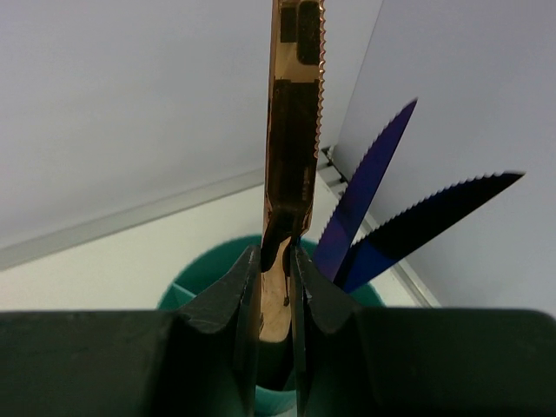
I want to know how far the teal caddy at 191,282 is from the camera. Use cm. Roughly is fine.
23 cm.
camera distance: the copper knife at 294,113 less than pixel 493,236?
Yes.
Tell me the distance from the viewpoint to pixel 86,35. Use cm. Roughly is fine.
22 cm.
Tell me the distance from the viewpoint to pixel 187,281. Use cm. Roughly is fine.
23 cm.
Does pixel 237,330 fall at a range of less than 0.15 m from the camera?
Yes.
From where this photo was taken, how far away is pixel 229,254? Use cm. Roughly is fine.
24 cm.
